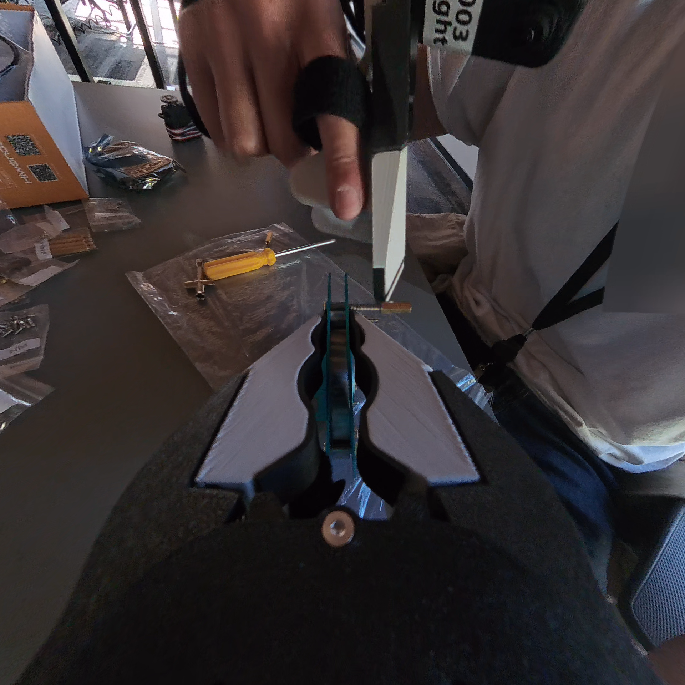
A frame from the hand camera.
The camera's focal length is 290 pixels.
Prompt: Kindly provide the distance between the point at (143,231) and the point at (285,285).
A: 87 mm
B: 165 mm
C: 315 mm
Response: B: 165 mm

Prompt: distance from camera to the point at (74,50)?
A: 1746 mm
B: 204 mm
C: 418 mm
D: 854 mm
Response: A: 1746 mm

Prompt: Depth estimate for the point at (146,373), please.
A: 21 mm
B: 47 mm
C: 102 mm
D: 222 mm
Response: D: 222 mm

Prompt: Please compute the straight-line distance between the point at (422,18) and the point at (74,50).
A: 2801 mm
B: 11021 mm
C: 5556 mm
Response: A: 2801 mm

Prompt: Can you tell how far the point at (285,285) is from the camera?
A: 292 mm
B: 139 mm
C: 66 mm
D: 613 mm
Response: A: 292 mm

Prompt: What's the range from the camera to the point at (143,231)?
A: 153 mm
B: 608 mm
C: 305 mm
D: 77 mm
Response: C: 305 mm

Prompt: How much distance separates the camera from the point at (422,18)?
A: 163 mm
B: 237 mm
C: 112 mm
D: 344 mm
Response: A: 163 mm

